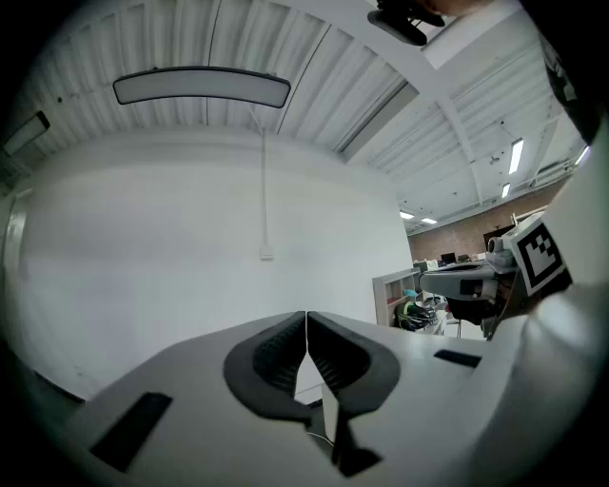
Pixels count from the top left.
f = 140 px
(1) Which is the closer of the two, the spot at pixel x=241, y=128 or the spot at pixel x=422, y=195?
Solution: the spot at pixel x=241, y=128
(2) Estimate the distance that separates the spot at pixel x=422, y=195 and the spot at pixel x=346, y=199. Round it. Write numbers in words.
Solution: two hundred eighty-six centimetres
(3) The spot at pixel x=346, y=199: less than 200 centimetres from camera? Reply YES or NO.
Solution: YES
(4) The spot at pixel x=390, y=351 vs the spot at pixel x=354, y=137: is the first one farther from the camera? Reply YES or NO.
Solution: NO
